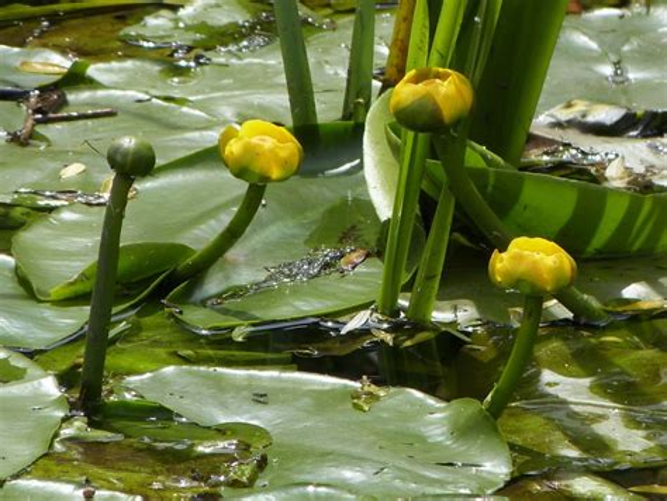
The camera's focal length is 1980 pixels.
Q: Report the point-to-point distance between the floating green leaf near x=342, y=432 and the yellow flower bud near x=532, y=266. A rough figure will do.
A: 5 inches
